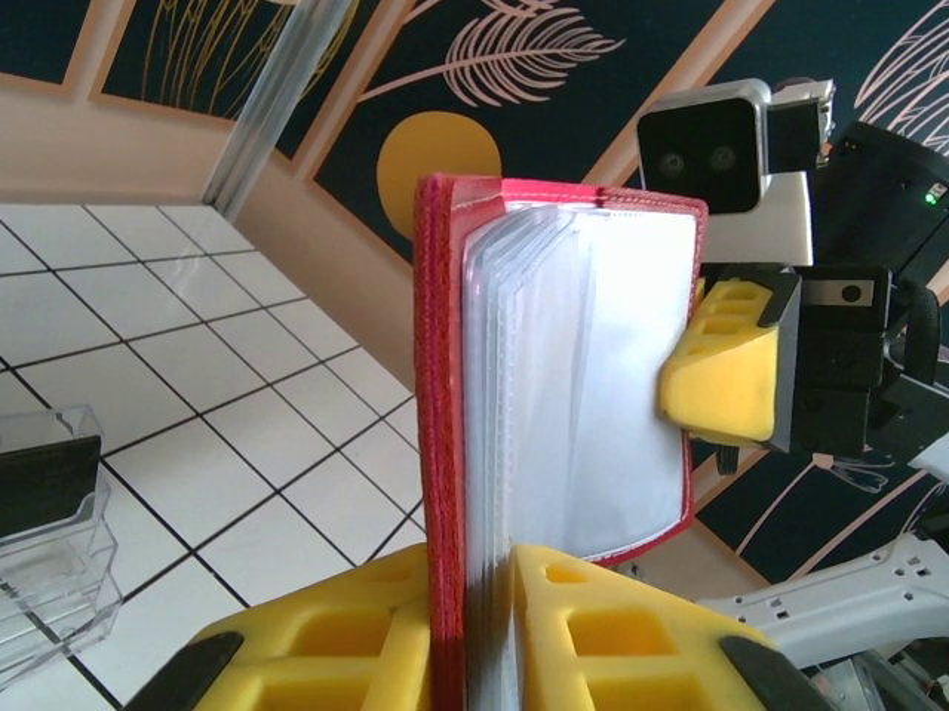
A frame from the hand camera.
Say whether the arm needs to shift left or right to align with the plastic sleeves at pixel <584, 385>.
Right
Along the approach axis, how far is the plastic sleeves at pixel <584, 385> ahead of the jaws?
About 54 millimetres
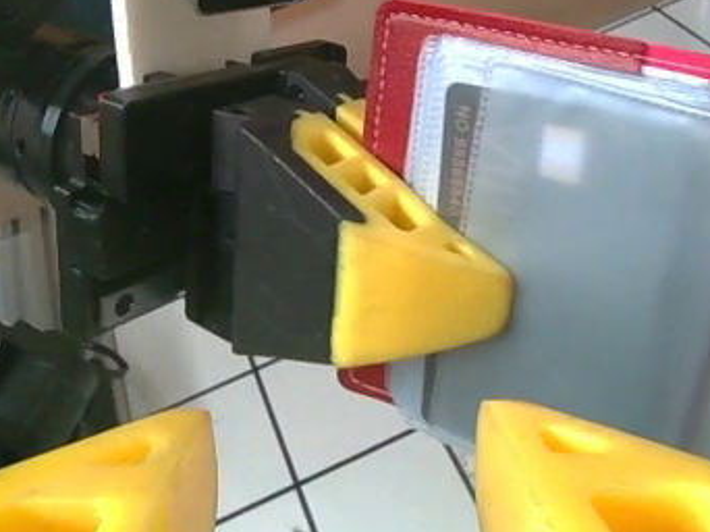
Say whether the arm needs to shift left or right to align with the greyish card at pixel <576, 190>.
Right
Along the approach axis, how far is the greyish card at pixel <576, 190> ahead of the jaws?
About 71 millimetres
